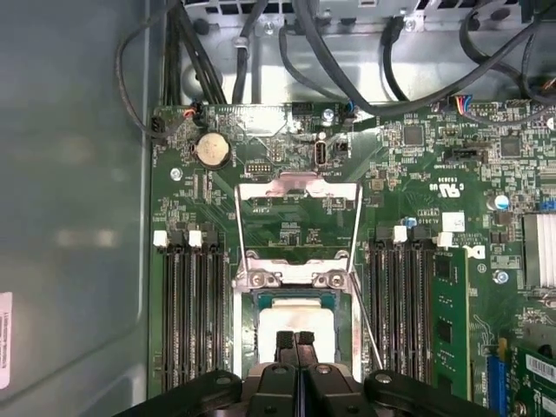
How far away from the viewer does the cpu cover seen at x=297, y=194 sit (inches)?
8.1 inches
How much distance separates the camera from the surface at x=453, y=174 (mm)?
207 millimetres
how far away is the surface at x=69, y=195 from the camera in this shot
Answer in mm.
140 millimetres
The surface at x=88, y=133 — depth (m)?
0.153 metres
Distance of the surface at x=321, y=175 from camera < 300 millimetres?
yes
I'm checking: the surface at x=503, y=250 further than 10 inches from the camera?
no
